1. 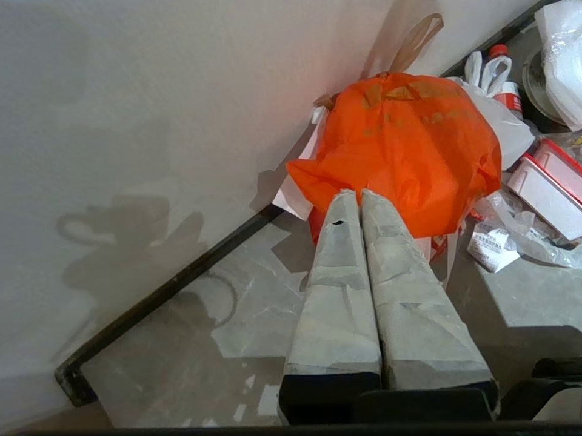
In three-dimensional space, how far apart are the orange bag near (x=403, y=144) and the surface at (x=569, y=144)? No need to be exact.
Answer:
47 cm.
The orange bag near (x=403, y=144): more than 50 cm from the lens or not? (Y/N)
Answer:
N.
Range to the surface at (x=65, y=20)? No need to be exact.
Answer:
23 cm.
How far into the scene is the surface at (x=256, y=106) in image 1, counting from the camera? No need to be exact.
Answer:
42 cm.
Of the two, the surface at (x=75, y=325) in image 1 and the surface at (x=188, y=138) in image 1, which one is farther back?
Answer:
The surface at (x=75, y=325) in image 1.
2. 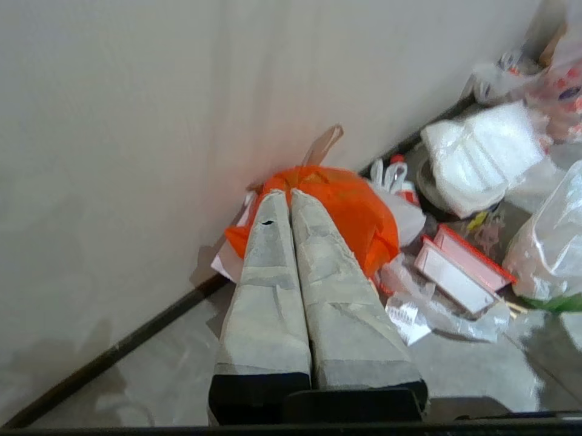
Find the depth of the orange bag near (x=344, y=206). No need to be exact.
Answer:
55 cm.
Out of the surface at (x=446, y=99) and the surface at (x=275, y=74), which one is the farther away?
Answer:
The surface at (x=446, y=99).
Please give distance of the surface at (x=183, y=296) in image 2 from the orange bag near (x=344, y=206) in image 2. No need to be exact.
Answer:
37 cm.
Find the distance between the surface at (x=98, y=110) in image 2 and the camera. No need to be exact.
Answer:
34 cm.
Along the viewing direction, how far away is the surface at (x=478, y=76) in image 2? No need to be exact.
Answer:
100 cm.
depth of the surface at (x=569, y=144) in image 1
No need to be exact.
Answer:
67 cm.
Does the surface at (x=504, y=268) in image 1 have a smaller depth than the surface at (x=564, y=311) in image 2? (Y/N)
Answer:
Y.
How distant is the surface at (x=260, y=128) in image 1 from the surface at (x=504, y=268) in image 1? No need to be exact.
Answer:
50 cm.
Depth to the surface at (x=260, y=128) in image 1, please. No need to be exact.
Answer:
46 cm.
